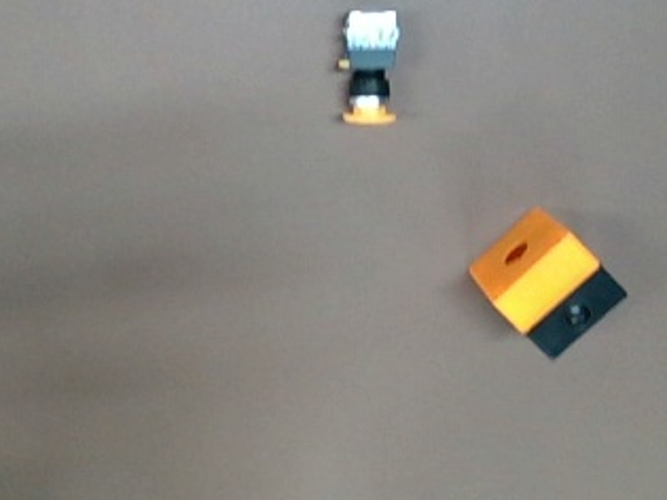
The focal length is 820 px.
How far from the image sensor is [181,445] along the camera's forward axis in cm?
67.3

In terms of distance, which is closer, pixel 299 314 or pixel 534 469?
pixel 299 314

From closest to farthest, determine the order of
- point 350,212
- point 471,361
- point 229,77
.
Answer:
point 229,77 < point 350,212 < point 471,361

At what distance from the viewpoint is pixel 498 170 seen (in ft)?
2.048

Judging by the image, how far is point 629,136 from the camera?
624 mm

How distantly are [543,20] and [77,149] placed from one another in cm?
35.0

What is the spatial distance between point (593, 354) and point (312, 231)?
249 mm

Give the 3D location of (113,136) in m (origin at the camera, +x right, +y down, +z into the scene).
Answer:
(-0.163, -0.084, 0.592)

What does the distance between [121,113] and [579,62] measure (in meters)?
0.334

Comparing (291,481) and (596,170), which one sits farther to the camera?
(291,481)

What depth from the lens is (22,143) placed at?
58.8cm

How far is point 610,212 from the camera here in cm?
64.1

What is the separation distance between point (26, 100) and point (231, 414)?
294 millimetres

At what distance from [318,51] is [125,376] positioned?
0.296 m

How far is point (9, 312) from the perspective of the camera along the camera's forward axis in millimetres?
626

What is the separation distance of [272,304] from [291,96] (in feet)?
0.531

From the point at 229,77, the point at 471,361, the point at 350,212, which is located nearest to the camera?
the point at 229,77

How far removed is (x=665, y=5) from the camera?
59.7 cm

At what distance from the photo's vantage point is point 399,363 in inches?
26.21

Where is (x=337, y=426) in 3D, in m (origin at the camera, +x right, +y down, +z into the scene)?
(0.002, 0.144, 0.679)

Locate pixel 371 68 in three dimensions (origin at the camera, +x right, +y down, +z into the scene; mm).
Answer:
(26, -128, 579)

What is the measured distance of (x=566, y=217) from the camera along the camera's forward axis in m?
0.640
